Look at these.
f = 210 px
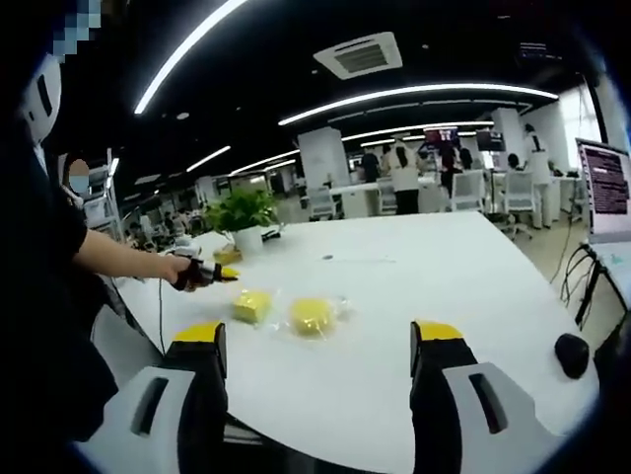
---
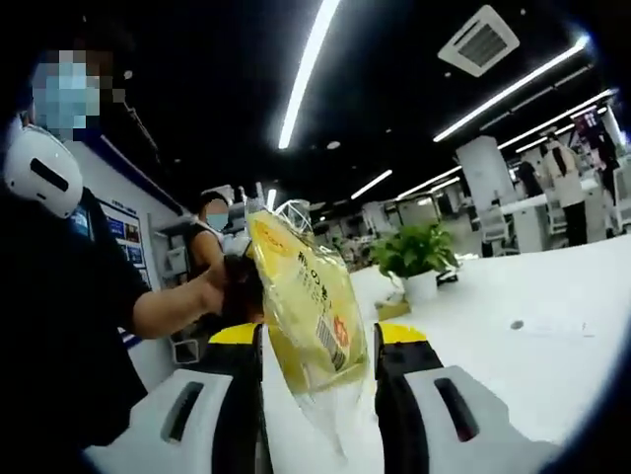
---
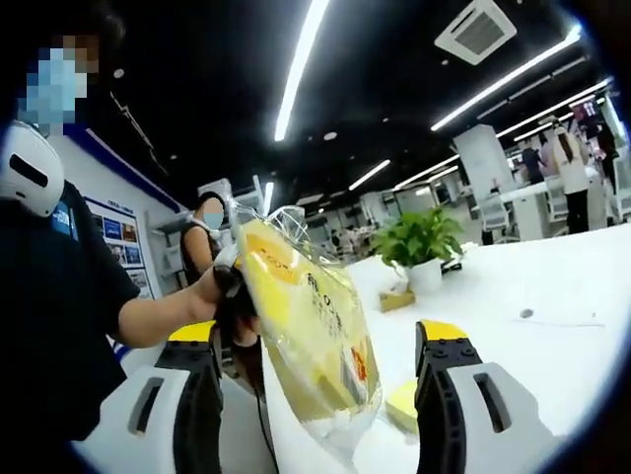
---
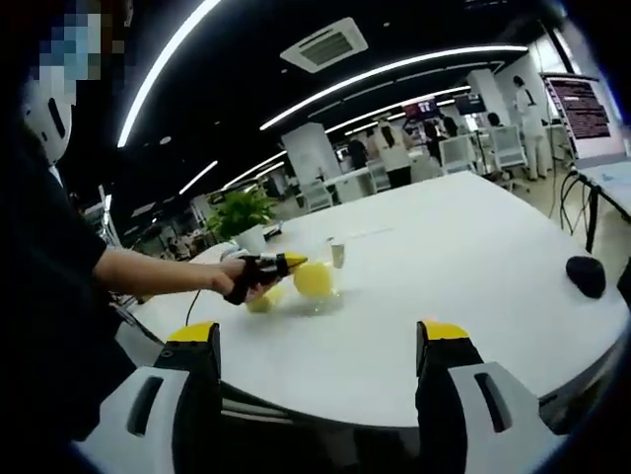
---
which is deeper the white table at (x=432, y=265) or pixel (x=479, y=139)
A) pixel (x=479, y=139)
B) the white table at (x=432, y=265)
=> A
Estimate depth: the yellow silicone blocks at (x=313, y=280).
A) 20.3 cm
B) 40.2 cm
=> B
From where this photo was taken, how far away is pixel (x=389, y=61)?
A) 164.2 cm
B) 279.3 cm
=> B
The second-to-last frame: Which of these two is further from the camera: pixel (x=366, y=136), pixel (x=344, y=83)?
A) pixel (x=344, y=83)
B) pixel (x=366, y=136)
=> B
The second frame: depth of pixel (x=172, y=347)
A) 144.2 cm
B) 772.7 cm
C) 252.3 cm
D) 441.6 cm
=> A
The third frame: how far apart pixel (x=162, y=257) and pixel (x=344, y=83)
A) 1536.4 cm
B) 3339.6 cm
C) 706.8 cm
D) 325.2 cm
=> D
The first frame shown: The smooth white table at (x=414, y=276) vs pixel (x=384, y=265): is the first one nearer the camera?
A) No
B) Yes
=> B
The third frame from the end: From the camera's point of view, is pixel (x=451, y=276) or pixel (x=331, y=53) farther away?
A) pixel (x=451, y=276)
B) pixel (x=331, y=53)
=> B
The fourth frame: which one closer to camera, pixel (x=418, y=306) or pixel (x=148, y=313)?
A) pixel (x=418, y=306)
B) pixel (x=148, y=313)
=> A
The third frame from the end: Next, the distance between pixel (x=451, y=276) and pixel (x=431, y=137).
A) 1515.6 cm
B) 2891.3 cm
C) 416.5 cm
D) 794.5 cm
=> C
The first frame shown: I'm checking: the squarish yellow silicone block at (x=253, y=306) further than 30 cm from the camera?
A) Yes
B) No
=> A
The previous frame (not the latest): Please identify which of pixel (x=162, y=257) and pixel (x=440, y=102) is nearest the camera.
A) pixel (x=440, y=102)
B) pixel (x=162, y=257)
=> B
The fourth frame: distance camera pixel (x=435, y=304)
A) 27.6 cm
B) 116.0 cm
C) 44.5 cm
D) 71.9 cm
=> A
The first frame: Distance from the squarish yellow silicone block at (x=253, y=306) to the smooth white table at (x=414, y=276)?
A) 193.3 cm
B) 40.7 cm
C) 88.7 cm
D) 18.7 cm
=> B
